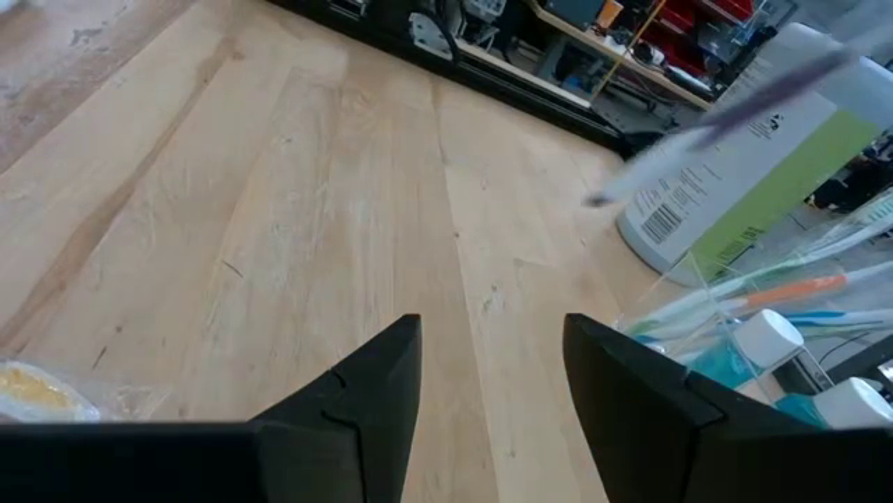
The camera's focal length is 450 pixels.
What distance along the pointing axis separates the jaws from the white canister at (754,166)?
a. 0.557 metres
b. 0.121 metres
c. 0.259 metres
c.
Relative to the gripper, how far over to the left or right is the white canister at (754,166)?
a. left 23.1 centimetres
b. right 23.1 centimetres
b.
